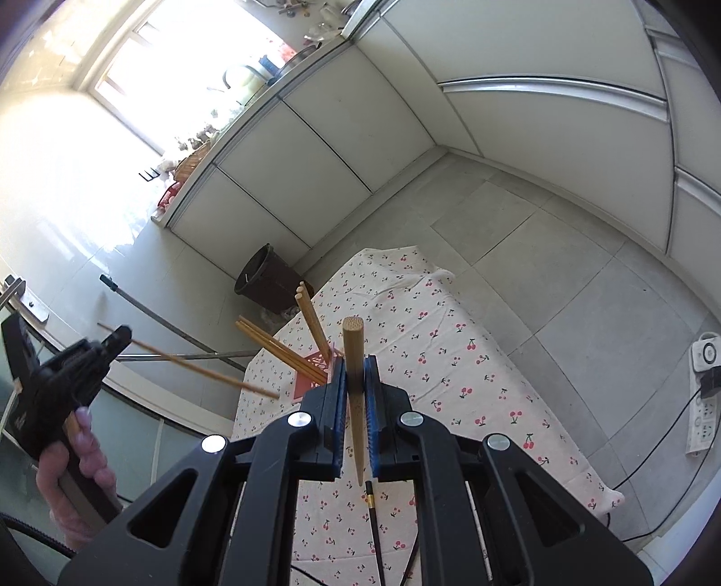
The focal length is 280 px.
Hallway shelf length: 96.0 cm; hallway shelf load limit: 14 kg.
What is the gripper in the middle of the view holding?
It is holding a light brown wooden stick upright between its two black jaws.
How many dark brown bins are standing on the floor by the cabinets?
One bin
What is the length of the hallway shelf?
The hallway shelf is 96.0 cm long.
Estimate the distance between the camera and the spot at pixel (374, 527).
That's 26.5 centimetres.
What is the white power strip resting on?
The white power strip is resting on the grey tiled floor.
What's the distance to pixel (295, 144) from the camera position?
About 103.7 centimetres.
